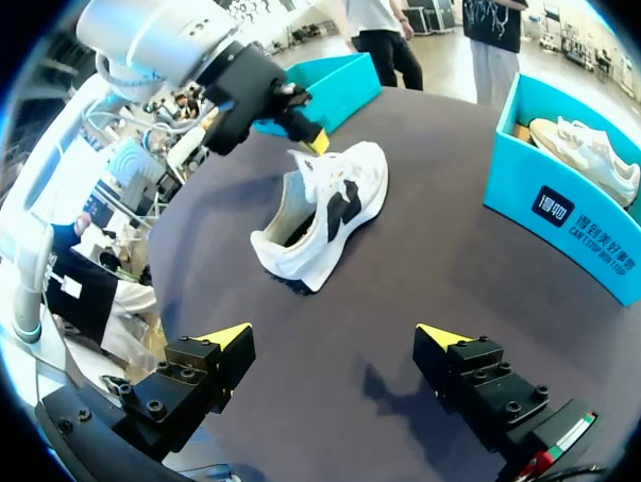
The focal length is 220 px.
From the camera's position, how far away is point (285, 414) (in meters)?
0.26

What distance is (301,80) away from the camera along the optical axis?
28.81 inches

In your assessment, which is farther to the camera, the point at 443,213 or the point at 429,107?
the point at 429,107

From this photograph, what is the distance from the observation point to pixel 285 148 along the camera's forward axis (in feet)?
1.93

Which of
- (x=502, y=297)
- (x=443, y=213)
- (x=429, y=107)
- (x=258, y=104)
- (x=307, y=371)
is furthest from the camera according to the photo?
(x=429, y=107)

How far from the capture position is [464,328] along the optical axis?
22.3cm

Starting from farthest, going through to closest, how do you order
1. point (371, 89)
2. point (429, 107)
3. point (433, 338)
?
point (371, 89), point (429, 107), point (433, 338)

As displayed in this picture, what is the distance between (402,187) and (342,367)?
0.30m

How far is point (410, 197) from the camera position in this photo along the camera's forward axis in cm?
34.8

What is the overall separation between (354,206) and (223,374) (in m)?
0.29

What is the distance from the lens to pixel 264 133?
715mm

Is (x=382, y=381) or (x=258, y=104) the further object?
(x=382, y=381)

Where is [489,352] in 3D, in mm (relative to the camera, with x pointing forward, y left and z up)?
(57, -61, -41)

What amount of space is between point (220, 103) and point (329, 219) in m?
0.20

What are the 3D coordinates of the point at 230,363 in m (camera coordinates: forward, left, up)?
(0.084, 0.041, -0.054)

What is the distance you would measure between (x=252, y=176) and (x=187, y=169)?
3238mm

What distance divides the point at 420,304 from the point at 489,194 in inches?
7.70

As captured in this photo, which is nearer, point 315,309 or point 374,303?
point 374,303

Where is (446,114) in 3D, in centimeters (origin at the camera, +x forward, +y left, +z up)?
(41.4, -29.9, 31.1)

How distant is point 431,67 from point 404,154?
2.99 metres

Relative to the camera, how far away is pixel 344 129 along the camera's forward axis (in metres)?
0.52

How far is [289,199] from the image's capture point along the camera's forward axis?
32.8cm

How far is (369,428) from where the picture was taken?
20.7 cm
